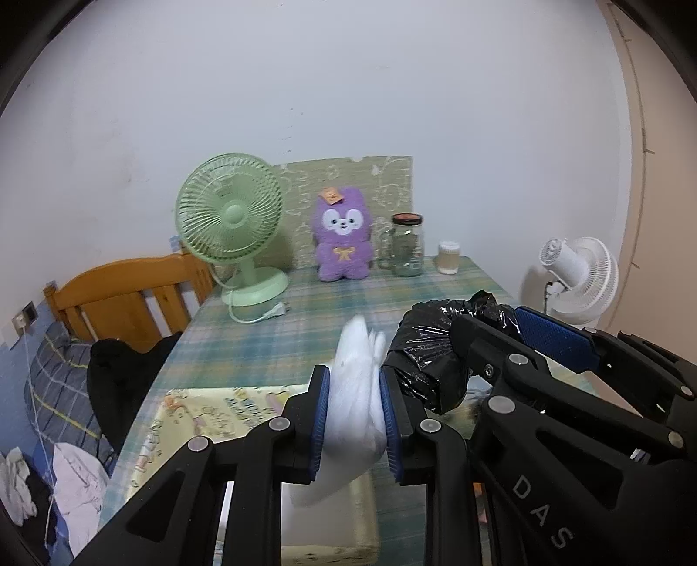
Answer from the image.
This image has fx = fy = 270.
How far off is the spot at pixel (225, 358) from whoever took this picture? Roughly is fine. 416 mm.
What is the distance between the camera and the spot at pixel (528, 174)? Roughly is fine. 619 mm.
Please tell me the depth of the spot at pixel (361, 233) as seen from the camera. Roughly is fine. 604 mm.
